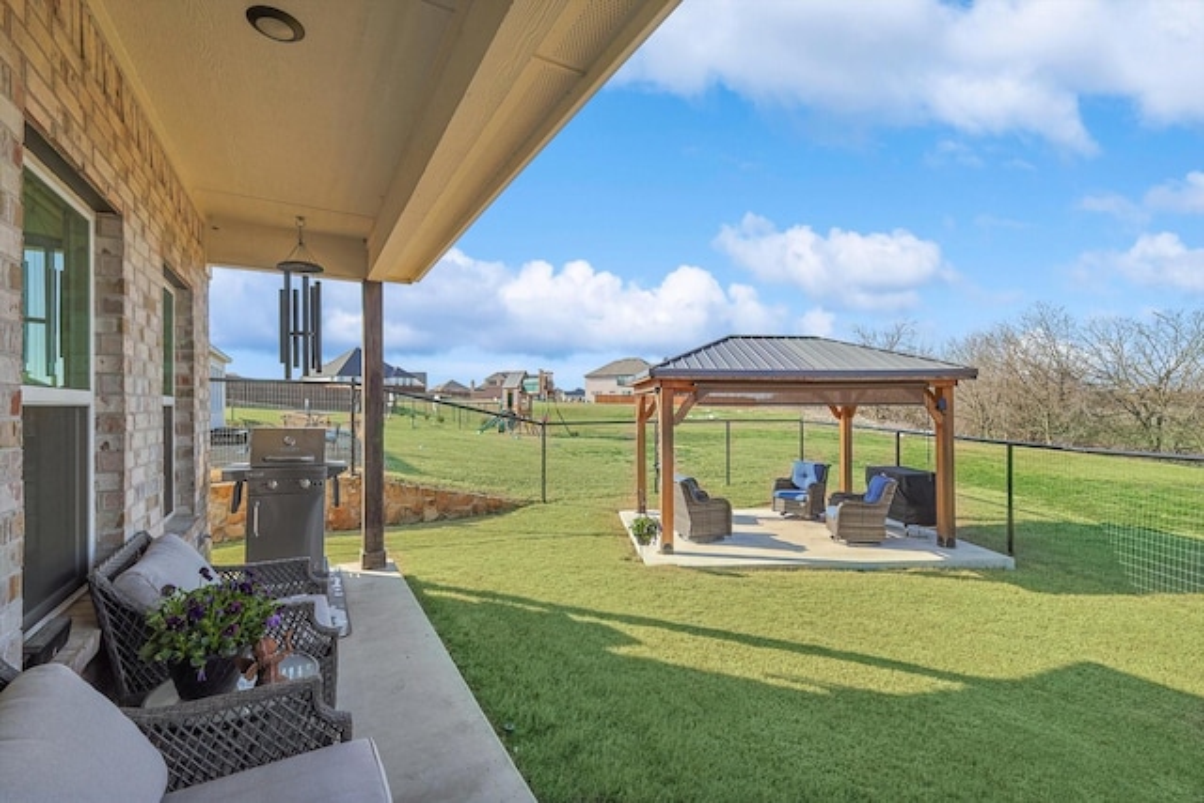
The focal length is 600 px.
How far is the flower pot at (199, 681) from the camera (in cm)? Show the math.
Endpoints: (169, 676), (239, 670)
True size ≈ 23.3 cm
Size in pixels = √((239 − 169)² + (676 − 670)²) = 70 px
Depth = focal length × true size ÷ size in pixels = 600 × 23.3 ÷ 70 = 199.7 cm
